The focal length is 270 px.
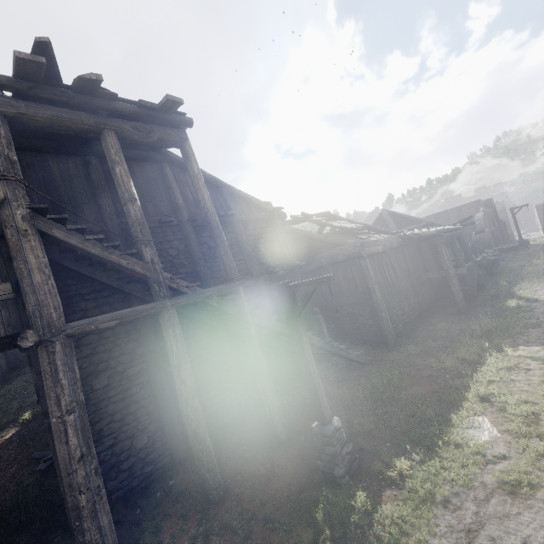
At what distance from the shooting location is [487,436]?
6.27 m

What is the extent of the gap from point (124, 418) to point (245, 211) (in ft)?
29.6

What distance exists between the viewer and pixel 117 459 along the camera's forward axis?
7.34 meters

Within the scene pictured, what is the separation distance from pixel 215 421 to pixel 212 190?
29.3ft

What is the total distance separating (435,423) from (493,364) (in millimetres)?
4079

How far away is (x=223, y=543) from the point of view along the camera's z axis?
5.55 metres

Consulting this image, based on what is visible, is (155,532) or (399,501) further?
(155,532)

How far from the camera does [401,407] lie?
8562mm

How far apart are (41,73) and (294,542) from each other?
35.6 ft

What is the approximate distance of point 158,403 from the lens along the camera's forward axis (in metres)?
8.27

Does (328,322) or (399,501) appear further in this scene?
(328,322)

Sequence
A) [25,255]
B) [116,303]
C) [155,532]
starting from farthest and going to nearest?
[116,303] → [155,532] → [25,255]

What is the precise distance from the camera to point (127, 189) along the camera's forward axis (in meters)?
7.03

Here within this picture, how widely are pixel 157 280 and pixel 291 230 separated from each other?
1133cm

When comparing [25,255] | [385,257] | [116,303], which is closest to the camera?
[25,255]

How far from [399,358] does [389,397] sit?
10.1 ft

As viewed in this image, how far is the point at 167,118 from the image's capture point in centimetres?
815

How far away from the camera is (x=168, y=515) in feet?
21.2

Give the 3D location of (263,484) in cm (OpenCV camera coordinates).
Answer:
(-22, 536, 685)

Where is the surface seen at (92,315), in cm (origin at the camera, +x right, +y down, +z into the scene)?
(-514, 125, 777)

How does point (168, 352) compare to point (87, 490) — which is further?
point (168, 352)

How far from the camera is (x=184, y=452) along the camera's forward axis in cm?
836

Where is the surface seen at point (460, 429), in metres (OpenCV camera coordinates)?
(4.72, 3.95, 6.82)
